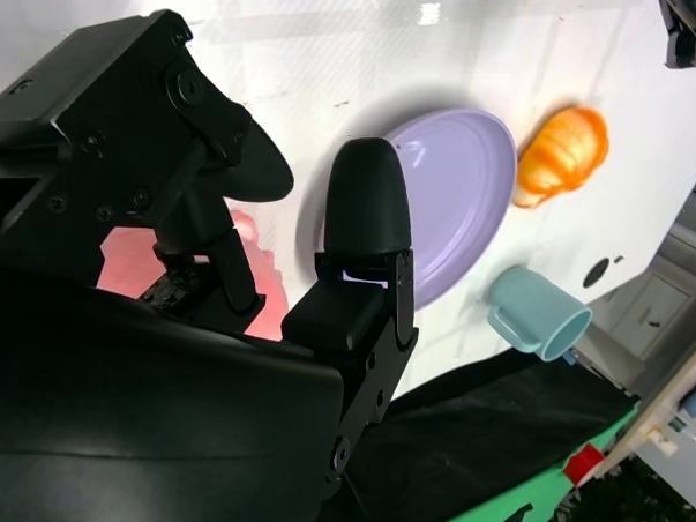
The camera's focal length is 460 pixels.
larger camera distance the surface at [420, 64] or the surface at [502, 347] = surface at [502, 347]
the surface at [495, 43] depth estimate (cm) = 32.4
camera depth of the surface at [432, 486] (cm) = 85.5
farther of the surface at [466, 163] and the surface at [554, 247] = surface at [554, 247]
the surface at [466, 163]–the surface at [502, 347] distance (cm) = 38.0
the surface at [454, 512] depth (cm) = 83.0
